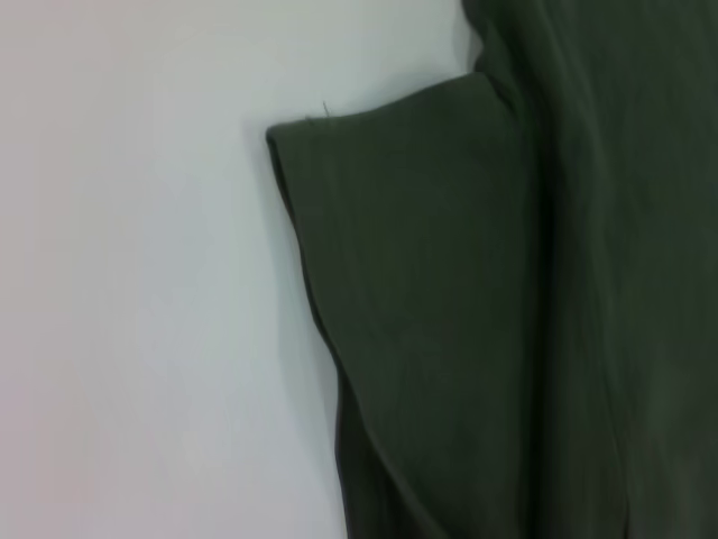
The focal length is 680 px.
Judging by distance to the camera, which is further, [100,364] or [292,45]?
[292,45]

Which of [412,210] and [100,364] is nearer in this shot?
[100,364]

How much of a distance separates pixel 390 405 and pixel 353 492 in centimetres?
2.7

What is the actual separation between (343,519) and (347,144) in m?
0.12

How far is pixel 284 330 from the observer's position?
0.20 meters

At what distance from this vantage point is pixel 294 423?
0.639 ft

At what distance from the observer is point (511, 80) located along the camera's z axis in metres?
0.26

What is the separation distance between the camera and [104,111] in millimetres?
195

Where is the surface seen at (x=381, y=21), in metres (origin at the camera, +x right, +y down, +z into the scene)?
(0.011, -0.089, 0.242)

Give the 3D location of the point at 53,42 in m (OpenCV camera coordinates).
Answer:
(-0.084, -0.065, 0.194)

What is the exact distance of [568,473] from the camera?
221 millimetres

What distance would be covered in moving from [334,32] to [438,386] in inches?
4.86

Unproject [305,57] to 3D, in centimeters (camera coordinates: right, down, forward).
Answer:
(-1.5, -7.1, 22.6)

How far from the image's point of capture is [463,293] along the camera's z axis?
22.8 centimetres

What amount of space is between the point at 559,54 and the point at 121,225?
17.8 centimetres

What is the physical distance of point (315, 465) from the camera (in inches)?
7.67

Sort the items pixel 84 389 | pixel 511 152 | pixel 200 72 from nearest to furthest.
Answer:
pixel 84 389 → pixel 200 72 → pixel 511 152

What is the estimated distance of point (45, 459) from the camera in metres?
0.17

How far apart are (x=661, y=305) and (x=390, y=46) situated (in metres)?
0.14

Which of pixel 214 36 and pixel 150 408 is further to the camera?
pixel 214 36

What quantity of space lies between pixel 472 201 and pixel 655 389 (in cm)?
9.4

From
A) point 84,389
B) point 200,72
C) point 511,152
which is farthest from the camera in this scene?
point 511,152

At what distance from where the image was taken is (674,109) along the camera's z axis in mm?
292
